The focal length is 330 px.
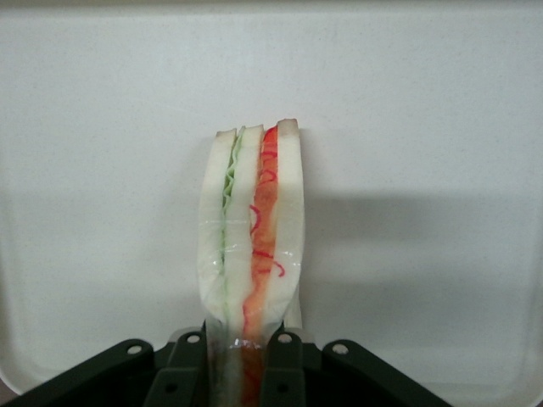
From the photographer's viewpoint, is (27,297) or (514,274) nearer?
(514,274)

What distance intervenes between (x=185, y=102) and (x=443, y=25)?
154 mm

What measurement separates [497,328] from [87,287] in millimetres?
277

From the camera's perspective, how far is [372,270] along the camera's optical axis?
0.21 m

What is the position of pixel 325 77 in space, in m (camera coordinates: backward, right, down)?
(-0.192, 0.030, -0.076)

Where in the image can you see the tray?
(424,127)

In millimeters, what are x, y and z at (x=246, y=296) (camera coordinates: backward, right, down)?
(-123, -10, 33)

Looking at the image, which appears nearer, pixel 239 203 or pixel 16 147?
pixel 239 203

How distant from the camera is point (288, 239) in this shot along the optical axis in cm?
13.4

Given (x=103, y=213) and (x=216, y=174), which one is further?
(x=103, y=213)

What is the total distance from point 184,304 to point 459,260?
183mm

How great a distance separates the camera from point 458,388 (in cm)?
22.5

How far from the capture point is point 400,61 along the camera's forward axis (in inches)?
7.40

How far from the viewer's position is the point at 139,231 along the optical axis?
217mm

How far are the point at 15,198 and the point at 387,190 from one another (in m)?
0.24

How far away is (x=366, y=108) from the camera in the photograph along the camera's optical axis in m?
0.19

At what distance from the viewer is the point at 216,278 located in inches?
5.01

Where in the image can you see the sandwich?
(251, 228)

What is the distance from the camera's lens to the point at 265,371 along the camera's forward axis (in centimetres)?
9.3
